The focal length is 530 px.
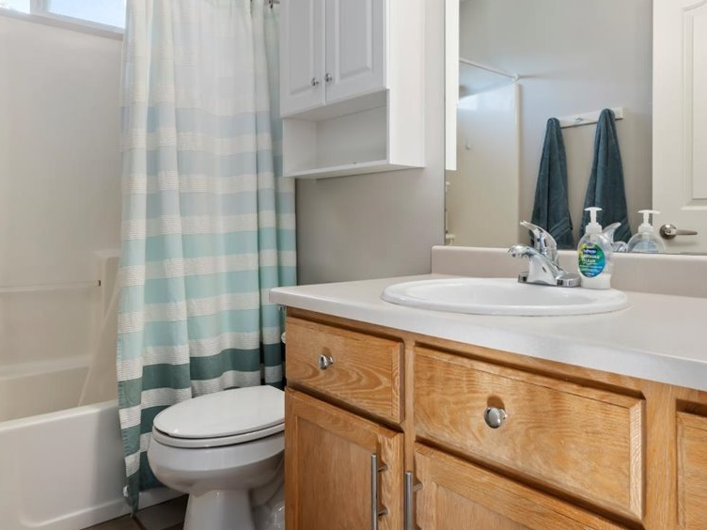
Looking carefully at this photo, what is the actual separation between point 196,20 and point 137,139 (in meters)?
0.54

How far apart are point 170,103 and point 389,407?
1.42m

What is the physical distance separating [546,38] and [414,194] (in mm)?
647

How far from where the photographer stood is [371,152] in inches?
75.9

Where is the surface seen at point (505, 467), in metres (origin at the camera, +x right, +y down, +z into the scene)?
(0.24, 0.32, 0.85)

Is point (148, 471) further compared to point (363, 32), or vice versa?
point (148, 471)

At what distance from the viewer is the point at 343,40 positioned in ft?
5.78

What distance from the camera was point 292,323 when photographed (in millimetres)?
1337

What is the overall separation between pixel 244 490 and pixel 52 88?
1.97 metres

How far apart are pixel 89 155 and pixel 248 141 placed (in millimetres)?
953

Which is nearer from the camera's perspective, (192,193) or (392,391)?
(392,391)

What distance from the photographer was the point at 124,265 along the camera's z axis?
191cm

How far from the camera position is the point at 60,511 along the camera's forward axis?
6.15ft

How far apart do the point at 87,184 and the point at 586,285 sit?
232 cm

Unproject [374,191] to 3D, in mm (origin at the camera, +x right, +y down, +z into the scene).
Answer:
(83, -279, 1974)

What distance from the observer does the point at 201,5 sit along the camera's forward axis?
2.04m

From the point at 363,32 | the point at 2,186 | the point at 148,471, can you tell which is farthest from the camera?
the point at 2,186

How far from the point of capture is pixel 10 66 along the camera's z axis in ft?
7.79

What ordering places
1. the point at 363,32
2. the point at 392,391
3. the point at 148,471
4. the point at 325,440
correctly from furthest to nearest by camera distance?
1. the point at 148,471
2. the point at 363,32
3. the point at 325,440
4. the point at 392,391

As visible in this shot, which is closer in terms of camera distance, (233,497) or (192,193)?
(233,497)

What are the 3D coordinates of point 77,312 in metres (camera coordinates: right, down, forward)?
(-1.26, 0.21, 2.58)

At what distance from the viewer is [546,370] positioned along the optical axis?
2.56ft

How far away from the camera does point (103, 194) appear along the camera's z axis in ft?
8.63
